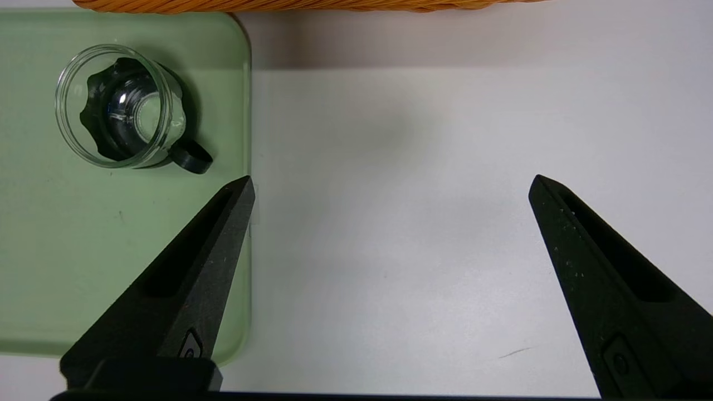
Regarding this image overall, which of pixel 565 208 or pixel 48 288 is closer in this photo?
pixel 565 208

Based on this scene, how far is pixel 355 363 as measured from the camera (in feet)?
0.90

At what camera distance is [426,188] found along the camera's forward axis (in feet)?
0.88

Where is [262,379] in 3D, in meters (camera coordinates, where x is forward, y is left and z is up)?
(0.279, 0.075, -0.134)

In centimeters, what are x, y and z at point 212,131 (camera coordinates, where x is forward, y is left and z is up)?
(27.8, 11.3, 5.6)

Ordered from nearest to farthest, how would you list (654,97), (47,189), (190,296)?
(190,296), (654,97), (47,189)

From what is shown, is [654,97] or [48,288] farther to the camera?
[48,288]

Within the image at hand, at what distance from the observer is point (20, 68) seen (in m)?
0.29

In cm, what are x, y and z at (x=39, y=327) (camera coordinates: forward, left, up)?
(29.1, 25.9, -9.9)

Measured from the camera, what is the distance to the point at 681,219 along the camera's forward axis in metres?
0.26

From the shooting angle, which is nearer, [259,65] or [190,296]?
[190,296]

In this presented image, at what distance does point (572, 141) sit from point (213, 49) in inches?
10.91

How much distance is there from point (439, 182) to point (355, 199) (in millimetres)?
64

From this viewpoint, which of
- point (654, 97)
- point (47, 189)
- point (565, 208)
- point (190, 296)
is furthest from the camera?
point (47, 189)

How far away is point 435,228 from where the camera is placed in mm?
268

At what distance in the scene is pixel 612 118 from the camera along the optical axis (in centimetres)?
25.9

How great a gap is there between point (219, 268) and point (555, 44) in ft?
0.92

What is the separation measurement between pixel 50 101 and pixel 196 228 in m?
0.29

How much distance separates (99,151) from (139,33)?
0.10 meters

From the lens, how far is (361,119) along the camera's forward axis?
271 mm

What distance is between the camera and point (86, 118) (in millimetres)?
241

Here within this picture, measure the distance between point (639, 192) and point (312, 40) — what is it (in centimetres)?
26.3

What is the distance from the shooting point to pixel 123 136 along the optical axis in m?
0.26
